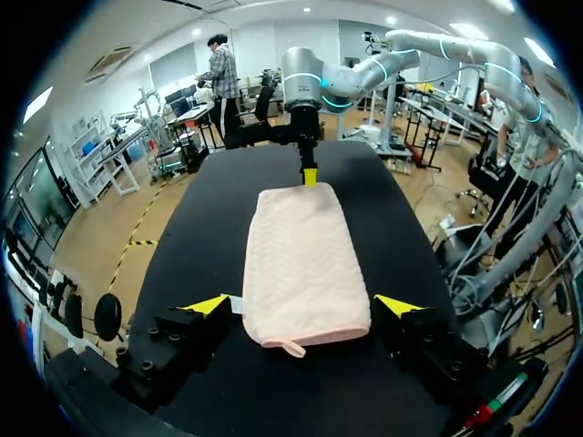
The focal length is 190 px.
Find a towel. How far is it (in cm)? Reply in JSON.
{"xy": [301, 264], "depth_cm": 31.7}
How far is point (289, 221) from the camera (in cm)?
38.5
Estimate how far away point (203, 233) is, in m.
0.425
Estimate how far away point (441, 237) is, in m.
0.939
